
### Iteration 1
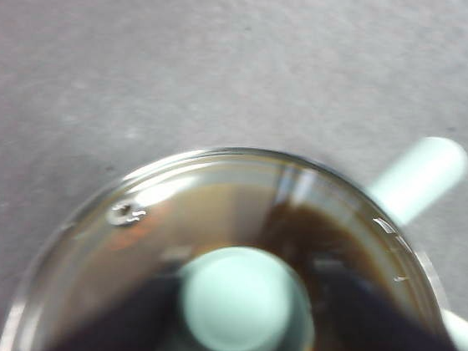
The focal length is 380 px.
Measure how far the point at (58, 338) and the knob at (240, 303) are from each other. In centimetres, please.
Approx. 7.7 cm

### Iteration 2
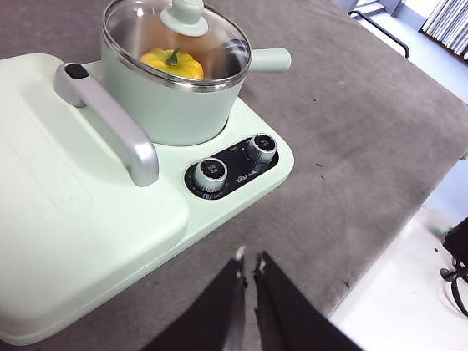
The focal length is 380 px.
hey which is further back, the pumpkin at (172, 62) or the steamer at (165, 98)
The pumpkin

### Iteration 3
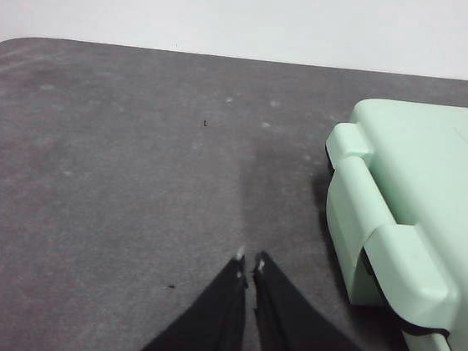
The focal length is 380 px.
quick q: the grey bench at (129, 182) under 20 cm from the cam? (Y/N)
N
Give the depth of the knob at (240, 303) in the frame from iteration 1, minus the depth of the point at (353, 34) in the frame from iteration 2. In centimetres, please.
-78.3 cm
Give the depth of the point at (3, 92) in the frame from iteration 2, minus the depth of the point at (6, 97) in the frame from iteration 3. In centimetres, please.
-10.1 cm
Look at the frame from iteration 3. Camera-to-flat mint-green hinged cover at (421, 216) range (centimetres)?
Approx. 20.6 cm
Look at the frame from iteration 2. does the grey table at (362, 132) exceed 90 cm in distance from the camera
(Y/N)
N
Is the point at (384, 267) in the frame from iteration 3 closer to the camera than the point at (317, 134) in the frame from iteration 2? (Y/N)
Y
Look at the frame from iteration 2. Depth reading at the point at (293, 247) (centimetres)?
Approx. 45.8 cm
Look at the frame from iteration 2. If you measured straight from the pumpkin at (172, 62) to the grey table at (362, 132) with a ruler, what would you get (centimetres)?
Approx. 36.9 cm
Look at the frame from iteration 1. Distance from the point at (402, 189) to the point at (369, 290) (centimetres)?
Approx. 12.0 cm
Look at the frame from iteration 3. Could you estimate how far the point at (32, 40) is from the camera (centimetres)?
Approx. 65.7 cm
